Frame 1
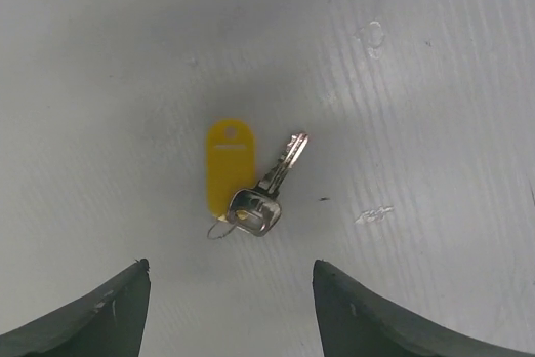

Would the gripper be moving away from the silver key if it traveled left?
yes

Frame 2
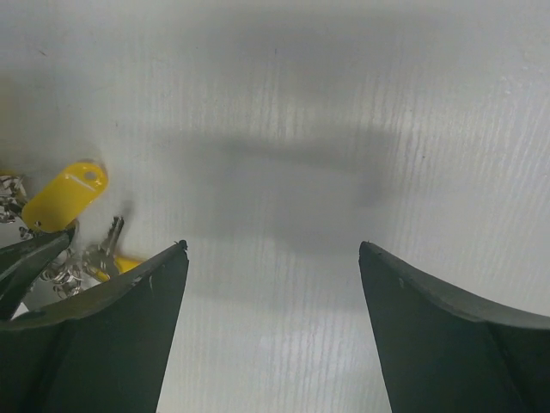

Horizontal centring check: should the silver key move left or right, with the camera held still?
right

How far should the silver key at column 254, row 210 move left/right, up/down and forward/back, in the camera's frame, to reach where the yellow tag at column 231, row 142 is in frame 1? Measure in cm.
1.1 left, 3.1 up, 1.0 back

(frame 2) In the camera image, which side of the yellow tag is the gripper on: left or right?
right

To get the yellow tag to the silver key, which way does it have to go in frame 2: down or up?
down

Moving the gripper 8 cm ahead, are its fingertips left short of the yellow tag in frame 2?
no

